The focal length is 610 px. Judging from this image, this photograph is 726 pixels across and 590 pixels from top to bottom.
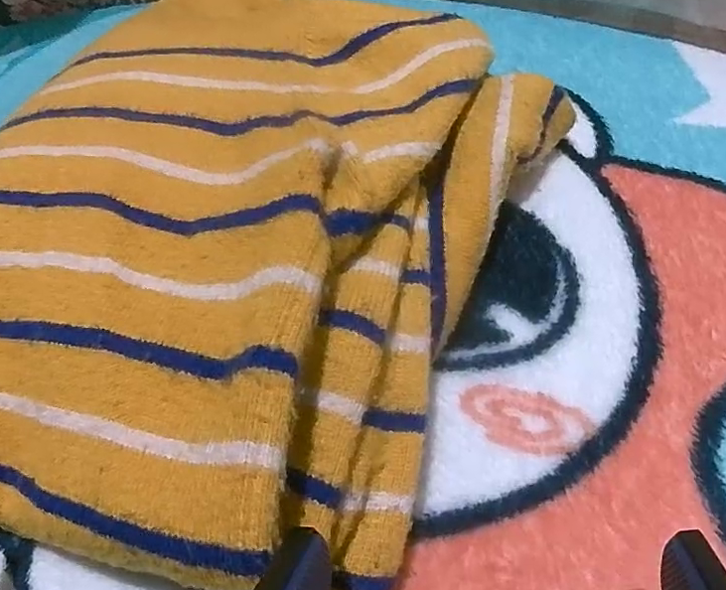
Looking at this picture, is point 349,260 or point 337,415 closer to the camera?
point 337,415

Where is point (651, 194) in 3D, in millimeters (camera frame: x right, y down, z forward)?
(113, -43, 223)

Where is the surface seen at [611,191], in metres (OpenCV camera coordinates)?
(0.096, -0.043, 0.226)

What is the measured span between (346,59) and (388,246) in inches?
3.51

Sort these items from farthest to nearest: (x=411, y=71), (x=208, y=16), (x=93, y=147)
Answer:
(x=208, y=16) → (x=411, y=71) → (x=93, y=147)

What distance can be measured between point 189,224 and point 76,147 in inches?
2.38

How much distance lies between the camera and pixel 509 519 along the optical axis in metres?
0.153

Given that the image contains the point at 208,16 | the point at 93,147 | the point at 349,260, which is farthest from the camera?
the point at 208,16

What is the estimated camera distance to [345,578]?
0.132 meters

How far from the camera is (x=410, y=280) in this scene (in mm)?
171

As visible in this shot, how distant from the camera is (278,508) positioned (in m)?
0.113

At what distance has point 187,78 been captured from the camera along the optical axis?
0.674 feet

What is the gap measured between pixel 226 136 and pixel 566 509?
15.1 cm

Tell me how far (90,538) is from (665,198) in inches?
9.01

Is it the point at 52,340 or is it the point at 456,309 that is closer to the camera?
the point at 52,340

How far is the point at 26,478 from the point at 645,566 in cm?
16.6

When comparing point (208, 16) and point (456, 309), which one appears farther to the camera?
point (208, 16)

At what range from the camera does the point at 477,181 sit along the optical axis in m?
0.197

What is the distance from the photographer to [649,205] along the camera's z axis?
0.721 feet

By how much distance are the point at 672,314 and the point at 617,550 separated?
0.086 meters

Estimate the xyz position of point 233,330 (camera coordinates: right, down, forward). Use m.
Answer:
(-0.030, 0.008, 0.139)

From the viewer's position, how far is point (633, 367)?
17.7cm

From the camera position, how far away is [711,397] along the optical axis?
0.166 m
